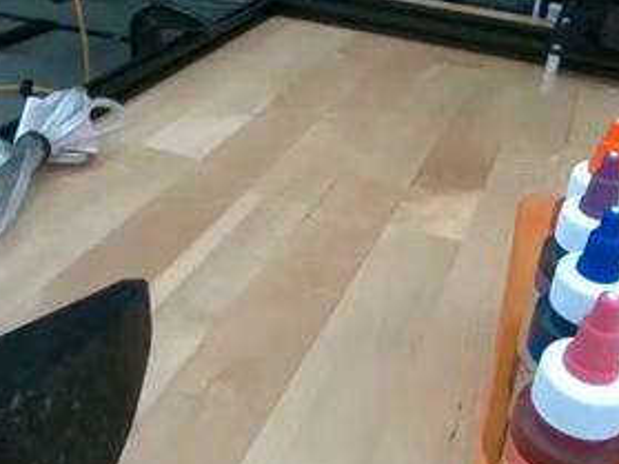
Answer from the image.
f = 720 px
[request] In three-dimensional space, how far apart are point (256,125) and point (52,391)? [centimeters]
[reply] Roughly 49.0 centimeters in a straight line.
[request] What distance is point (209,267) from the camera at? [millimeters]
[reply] It's about 404 millimeters away.
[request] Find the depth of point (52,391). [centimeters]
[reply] The depth is 7.9 centimeters.
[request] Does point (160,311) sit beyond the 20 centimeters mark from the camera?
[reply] Yes
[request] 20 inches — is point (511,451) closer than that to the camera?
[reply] Yes
